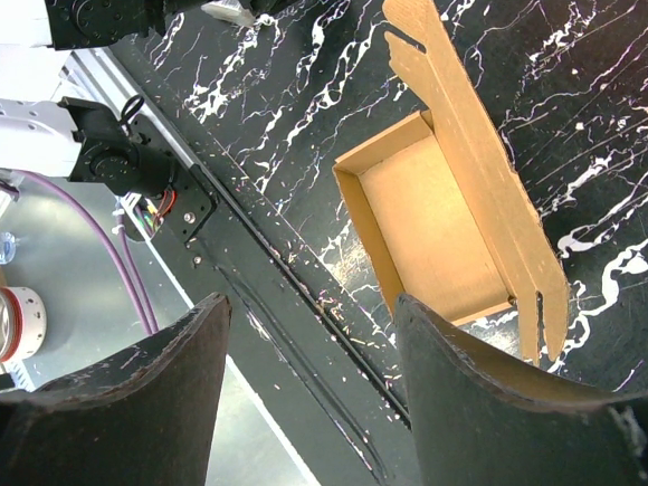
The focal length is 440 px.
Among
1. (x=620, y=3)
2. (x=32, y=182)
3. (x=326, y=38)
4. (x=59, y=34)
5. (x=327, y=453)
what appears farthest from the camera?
(x=32, y=182)

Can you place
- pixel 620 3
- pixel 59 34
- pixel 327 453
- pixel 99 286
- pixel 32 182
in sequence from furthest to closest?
pixel 32 182 → pixel 99 286 → pixel 327 453 → pixel 620 3 → pixel 59 34

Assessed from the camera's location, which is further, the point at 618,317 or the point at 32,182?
the point at 32,182

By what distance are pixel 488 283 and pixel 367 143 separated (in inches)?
6.63

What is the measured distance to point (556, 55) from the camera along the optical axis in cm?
38.6

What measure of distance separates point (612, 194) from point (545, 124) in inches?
3.22

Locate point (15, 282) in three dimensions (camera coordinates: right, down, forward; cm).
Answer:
(-52.3, 6.6, 72.5)

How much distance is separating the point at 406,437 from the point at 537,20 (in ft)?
1.329

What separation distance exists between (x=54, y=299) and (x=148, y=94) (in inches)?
13.84

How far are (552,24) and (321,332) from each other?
0.364 meters

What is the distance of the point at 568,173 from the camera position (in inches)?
14.80

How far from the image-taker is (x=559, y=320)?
222 millimetres

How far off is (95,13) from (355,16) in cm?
26.5

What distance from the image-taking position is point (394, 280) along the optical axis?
0.423 meters

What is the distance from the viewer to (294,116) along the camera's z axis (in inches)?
19.81

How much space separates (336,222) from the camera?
1.541ft

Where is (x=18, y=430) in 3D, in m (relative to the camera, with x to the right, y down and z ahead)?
(-0.033, 0.020, 0.046)

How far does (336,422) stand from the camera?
452 millimetres

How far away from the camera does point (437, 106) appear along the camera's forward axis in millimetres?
338

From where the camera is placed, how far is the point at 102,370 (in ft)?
0.269

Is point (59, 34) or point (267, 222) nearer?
point (59, 34)

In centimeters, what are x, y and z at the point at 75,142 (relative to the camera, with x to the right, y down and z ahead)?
(-24.9, -10.1, 43.3)
